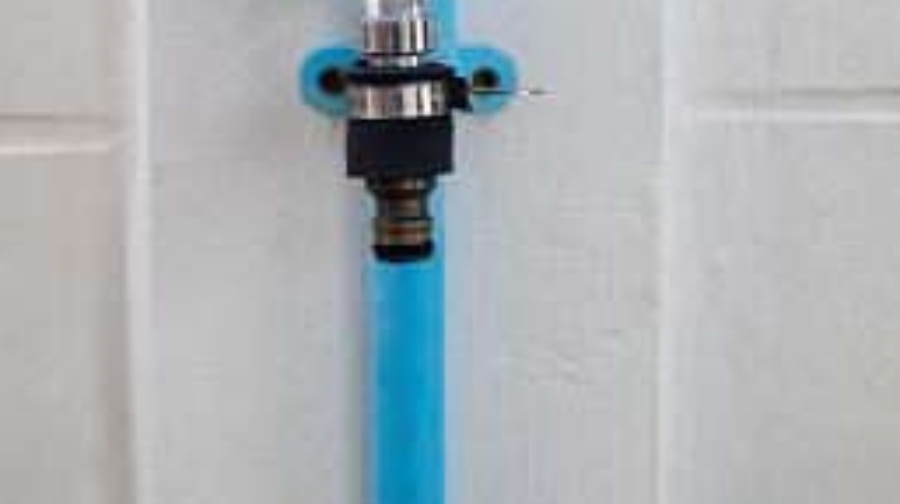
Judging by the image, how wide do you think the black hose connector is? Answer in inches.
1.1 inches
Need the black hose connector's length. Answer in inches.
2.1 inches
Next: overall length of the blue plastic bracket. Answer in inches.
2.6 inches
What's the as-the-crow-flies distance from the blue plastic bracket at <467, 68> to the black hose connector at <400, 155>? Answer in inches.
2.6 inches
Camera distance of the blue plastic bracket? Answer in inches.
26.4 inches
